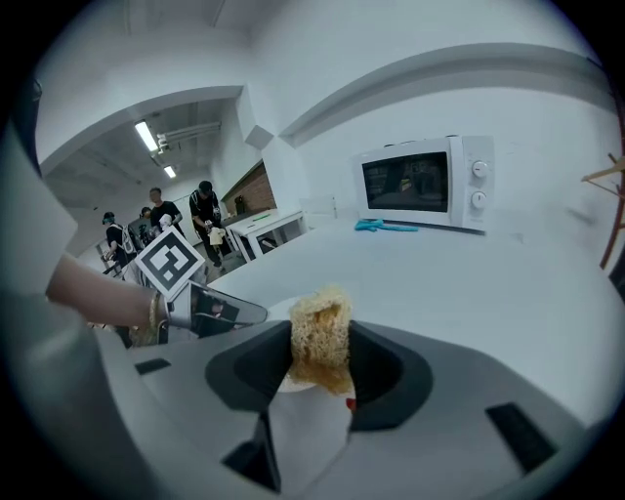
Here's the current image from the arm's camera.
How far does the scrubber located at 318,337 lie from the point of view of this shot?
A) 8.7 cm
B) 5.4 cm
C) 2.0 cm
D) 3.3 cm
A)
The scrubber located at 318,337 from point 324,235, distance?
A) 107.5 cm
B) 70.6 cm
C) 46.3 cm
C)
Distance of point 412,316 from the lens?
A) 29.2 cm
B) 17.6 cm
B)
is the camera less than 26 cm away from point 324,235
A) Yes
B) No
B)
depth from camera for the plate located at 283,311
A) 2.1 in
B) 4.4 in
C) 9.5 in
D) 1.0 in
C)
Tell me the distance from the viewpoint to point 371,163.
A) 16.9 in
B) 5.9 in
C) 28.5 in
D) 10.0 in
A)
